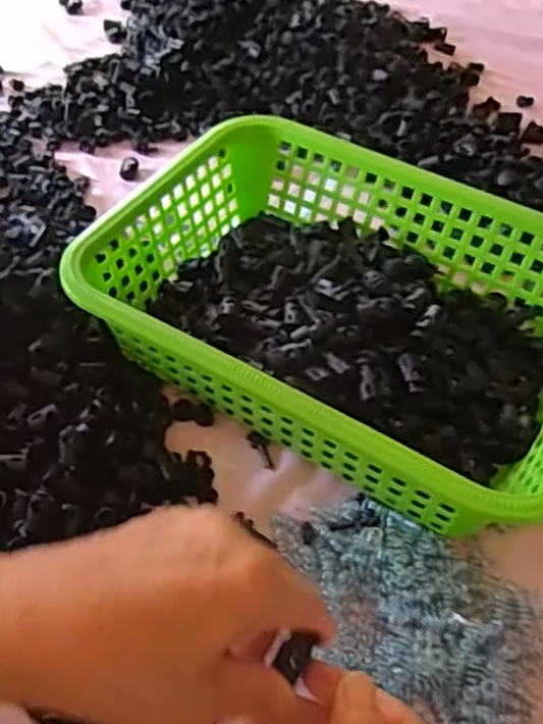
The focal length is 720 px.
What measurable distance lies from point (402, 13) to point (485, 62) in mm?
114

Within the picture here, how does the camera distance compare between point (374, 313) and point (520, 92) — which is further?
point (520, 92)

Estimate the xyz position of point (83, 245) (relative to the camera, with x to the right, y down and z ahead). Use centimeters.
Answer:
(-11.4, -6.9, 42.4)

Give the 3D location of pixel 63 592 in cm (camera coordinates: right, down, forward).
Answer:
(-6.6, 7.3, 21.7)

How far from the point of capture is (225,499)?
0.41 m

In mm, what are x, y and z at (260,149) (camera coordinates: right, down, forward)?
(-11, -148, 523)

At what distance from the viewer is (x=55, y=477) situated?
14.62 inches

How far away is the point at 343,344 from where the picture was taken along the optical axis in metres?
0.44

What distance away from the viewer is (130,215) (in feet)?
1.48

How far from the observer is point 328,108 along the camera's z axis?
63.3 centimetres

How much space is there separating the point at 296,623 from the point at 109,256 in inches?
10.28

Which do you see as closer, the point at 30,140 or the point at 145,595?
the point at 145,595

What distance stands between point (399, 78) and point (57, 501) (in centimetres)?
46.6

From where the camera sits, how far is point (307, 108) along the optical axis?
0.63 m

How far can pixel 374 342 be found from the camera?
44.1 cm

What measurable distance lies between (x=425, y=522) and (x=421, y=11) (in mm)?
615

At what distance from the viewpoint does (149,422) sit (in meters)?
0.42

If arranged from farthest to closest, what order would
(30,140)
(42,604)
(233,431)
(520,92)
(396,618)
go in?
(520,92) → (30,140) → (233,431) → (396,618) → (42,604)

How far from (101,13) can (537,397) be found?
598 mm

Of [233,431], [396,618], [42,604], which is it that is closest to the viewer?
[42,604]

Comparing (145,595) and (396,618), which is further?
(396,618)

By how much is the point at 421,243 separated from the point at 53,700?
0.38 m

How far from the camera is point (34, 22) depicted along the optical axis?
2.457 feet
